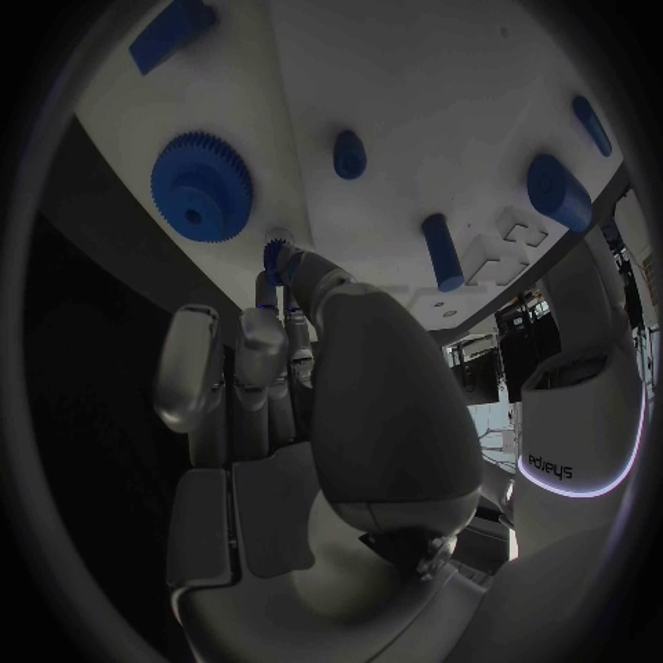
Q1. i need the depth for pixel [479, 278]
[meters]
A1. 0.147 meters

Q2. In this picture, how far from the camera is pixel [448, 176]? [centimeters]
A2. 7.3 centimeters

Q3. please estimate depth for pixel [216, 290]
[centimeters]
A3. 18.9 centimeters

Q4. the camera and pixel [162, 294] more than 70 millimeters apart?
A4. Yes

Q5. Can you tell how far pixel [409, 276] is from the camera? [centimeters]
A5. 18.5 centimeters

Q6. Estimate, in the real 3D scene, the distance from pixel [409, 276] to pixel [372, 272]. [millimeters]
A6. 44 millimeters

